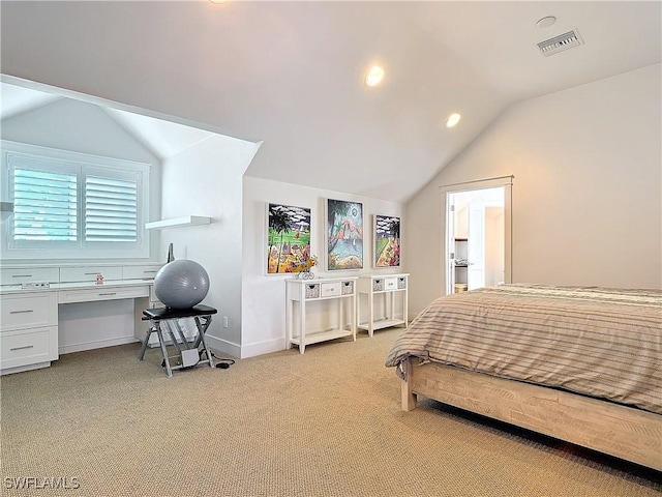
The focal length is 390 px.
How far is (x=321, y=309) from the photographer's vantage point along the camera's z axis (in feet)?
16.2

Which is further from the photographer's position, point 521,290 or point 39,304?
point 39,304

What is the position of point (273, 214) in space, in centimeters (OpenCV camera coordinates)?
(-65, -38, 438)

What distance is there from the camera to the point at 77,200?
15.3 ft

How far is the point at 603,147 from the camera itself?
429 cm

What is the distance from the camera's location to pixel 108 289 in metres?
4.19

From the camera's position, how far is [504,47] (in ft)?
11.8

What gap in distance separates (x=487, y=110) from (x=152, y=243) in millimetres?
4779

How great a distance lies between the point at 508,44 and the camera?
3537mm

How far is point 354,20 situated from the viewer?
2.86 m

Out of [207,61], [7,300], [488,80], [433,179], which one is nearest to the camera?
[207,61]

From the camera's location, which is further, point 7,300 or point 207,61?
point 7,300

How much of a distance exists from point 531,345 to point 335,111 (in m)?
2.68

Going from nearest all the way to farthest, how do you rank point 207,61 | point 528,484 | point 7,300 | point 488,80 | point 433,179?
point 528,484
point 207,61
point 7,300
point 488,80
point 433,179

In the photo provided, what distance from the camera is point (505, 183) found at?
5055 mm

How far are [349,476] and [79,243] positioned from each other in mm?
4320

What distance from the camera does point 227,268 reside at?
14.3ft

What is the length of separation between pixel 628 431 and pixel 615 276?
2.92 m

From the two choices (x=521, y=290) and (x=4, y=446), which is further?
(x=521, y=290)

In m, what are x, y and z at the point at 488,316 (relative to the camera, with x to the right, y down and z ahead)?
(0.98, 0.42, 2.39)

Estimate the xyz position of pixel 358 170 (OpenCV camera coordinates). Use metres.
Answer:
(0.35, -0.99, 4.88)

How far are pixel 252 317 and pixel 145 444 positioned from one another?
78.9 inches

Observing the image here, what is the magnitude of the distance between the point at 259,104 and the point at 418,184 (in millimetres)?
3175
